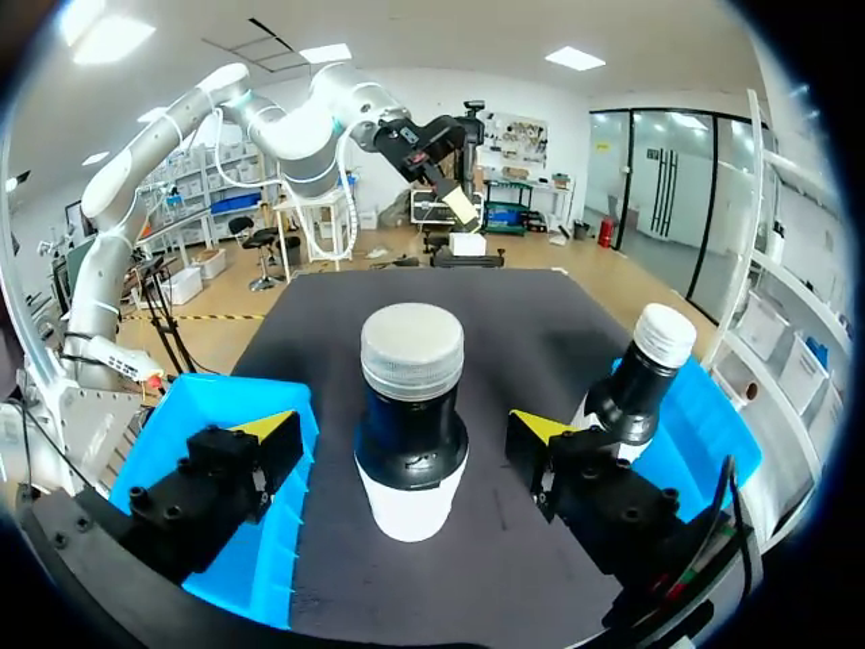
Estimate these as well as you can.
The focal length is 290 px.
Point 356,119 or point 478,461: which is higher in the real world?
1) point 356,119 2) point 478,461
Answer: 1
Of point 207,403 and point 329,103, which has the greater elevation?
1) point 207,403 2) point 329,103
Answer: 2
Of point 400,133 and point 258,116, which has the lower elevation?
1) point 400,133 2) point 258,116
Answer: 1
